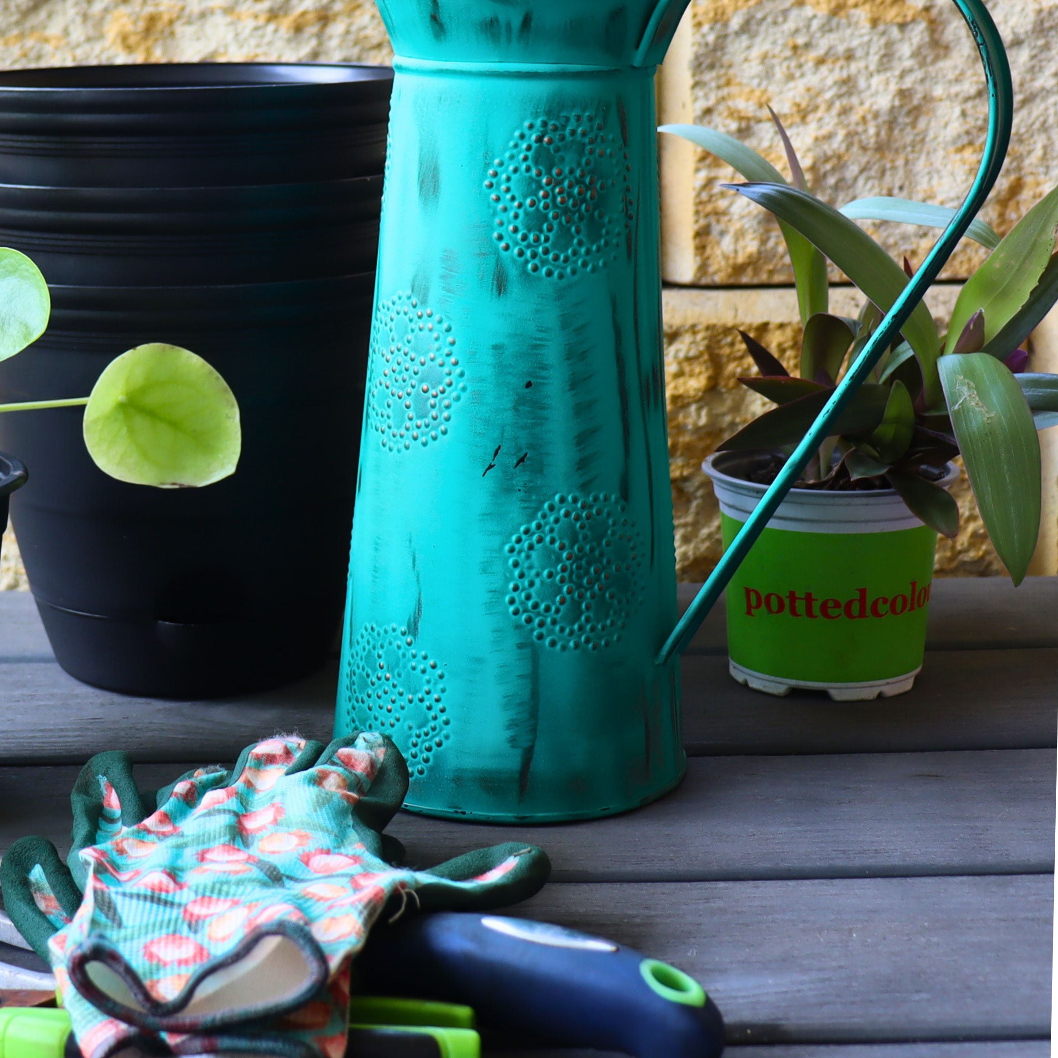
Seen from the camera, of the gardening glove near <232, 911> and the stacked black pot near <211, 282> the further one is the stacked black pot.
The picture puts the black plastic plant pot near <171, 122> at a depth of 39.7 inches.
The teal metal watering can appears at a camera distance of 36.4 inches.
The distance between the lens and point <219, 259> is 40.8 inches.
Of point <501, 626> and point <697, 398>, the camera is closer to point <501, 626>.
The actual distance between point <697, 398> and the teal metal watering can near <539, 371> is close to 14.0 inches.
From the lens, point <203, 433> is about 36.9 inches away.
